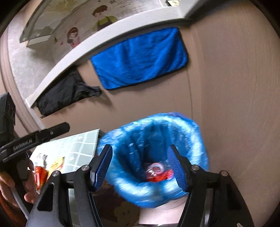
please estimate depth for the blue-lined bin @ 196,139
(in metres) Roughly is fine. 0.20 metres
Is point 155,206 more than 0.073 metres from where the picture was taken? yes
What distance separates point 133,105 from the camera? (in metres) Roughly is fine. 0.46 metres
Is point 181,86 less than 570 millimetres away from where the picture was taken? yes
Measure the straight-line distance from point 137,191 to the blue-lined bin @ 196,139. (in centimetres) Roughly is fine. 16 centimetres
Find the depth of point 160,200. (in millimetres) 144 millimetres
